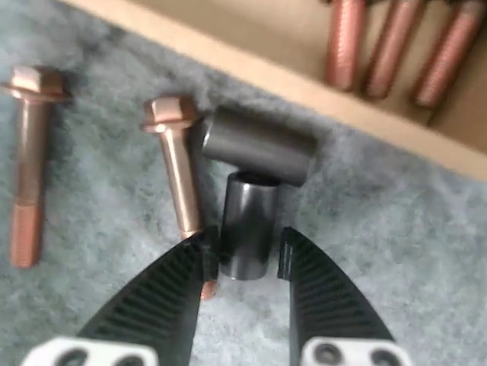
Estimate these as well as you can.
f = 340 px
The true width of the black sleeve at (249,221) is 1.7 centimetres.
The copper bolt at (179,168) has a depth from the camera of 11.2 centimetres.
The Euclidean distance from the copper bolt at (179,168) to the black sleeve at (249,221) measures 2.8 centimetres.
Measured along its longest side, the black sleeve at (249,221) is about 3.5 centimetres.
